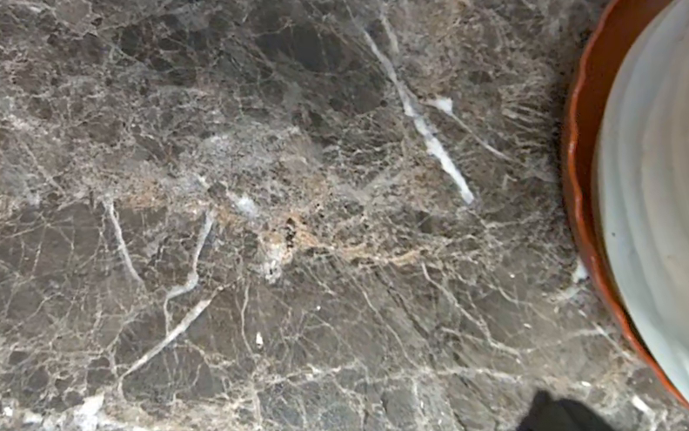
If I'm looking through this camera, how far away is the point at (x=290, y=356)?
About 10.2 inches.
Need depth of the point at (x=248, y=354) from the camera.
10.1 inches or so.
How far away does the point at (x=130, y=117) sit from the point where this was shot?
Roughly 9.6 inches from the viewpoint.
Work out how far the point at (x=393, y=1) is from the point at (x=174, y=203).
Around 5.2 inches.
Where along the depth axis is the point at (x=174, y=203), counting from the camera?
It's roughly 9.8 inches from the lens.
